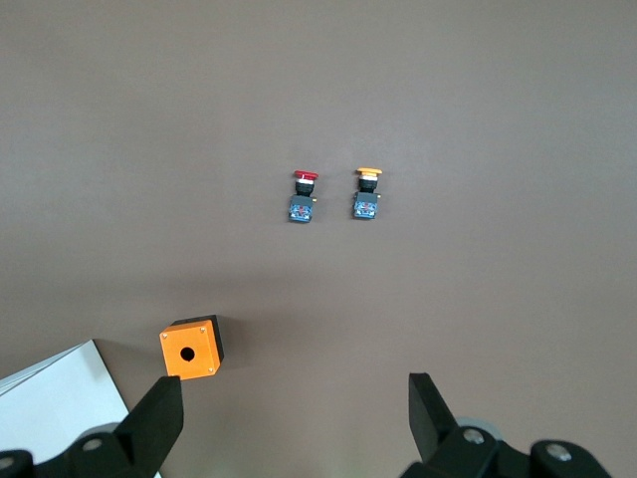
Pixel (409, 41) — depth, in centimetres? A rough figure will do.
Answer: About 60 cm
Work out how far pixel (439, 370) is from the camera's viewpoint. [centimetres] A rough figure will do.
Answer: About 65 cm
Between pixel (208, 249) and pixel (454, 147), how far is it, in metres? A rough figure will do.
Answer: About 0.43 m
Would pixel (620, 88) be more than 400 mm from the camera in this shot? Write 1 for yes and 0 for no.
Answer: 1
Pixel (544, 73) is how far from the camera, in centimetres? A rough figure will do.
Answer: About 61 cm
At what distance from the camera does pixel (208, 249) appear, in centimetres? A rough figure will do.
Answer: About 63 cm
